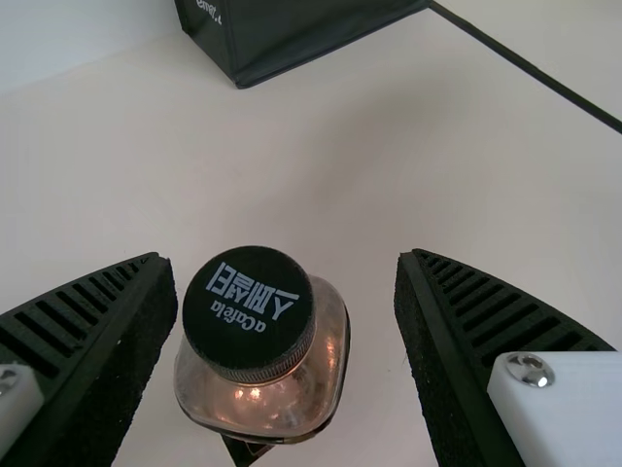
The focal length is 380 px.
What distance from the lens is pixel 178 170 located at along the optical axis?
34.3 cm

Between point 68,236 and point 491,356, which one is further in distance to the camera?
point 68,236

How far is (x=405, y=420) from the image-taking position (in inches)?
9.54

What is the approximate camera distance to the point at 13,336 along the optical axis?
0.259 ft

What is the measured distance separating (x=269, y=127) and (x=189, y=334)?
296 millimetres

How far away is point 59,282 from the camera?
287mm

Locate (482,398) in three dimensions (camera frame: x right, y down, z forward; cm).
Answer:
(3.1, 3.1, 6.9)

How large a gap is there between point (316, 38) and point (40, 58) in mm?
289

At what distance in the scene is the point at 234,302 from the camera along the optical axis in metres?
0.108

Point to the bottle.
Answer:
[267, 384]

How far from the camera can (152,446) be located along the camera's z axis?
233 millimetres

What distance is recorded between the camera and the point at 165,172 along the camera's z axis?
0.342 m

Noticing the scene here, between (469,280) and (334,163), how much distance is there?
10.23 inches

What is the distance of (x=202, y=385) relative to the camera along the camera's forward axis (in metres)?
0.128

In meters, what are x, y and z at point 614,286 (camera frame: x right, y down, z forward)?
(0.236, 0.045, 0.292)

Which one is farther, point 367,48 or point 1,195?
point 367,48

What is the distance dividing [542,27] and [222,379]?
55.2 centimetres

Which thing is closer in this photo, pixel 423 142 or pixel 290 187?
pixel 290 187
